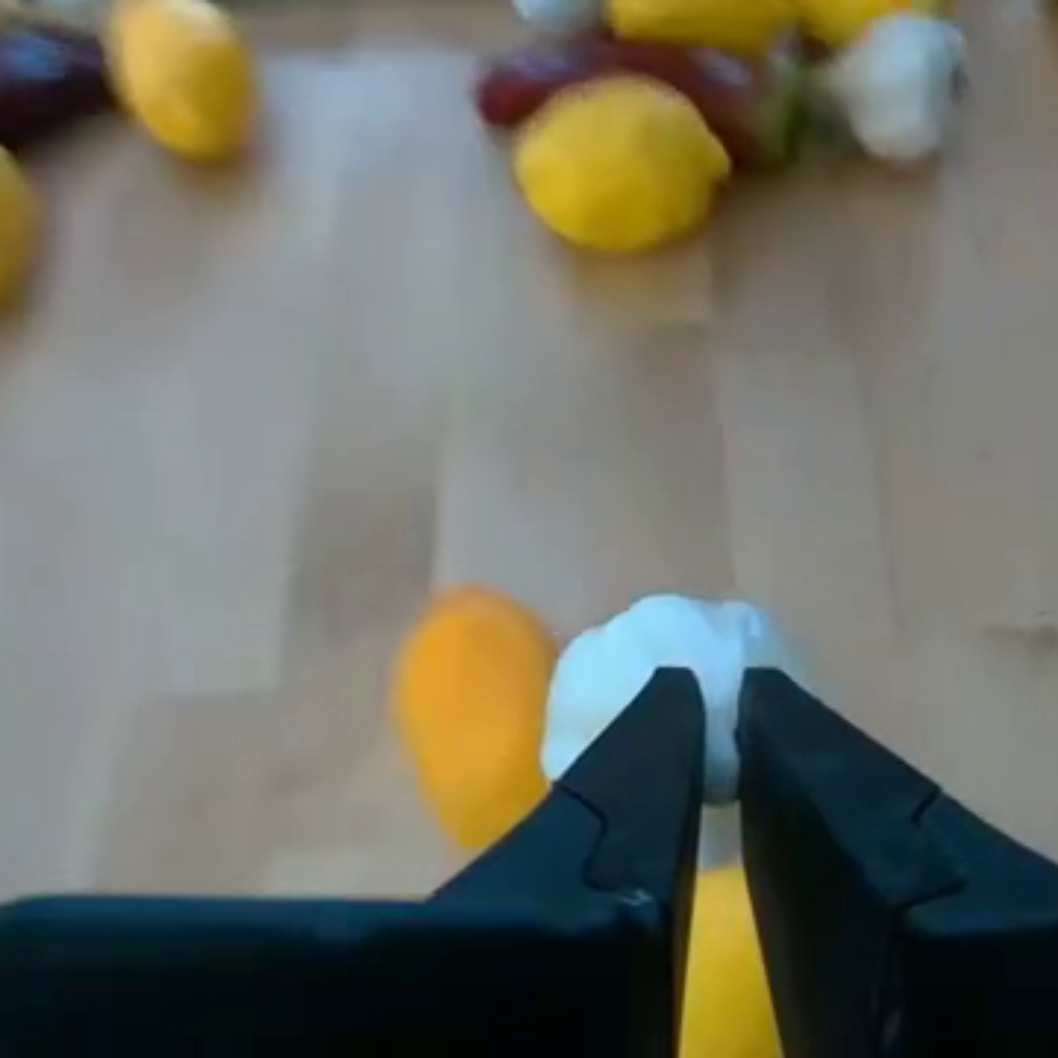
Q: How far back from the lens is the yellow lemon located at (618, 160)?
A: Roughly 31.1 centimetres
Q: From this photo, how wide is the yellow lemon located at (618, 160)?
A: Roughly 6.2 centimetres
